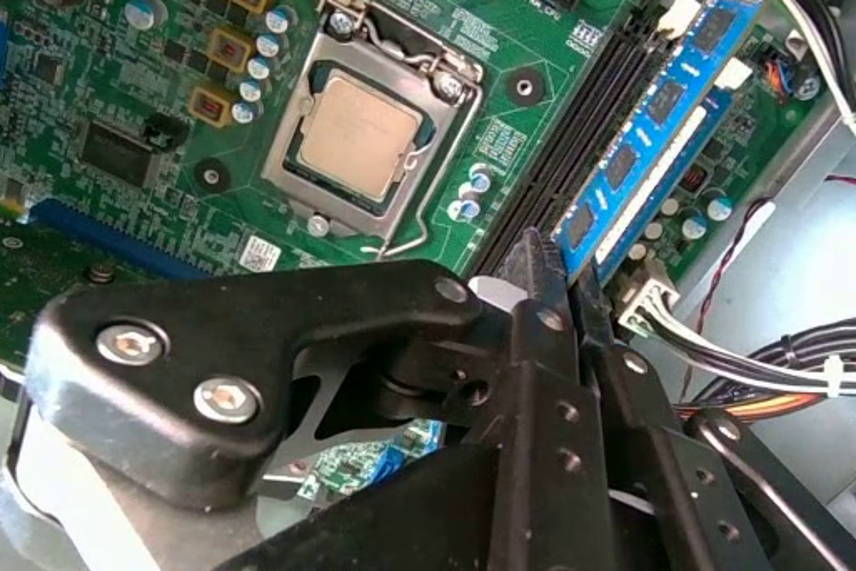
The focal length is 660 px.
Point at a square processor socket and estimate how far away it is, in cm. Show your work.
Position in the image: (357, 131)
Edge pixels: (310, 112), (405, 161)
Size in the image = sqrt((405 - 310)^2 + (161 - 112)^2) = 107 px
Physical size: about 3.2 cm
Distance from the camera = focal length * physical size / size in the image = 660 * 3.2 / 107 = 19.7 cm
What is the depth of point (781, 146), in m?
0.207
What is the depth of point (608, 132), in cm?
20.2
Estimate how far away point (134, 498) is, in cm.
7.1
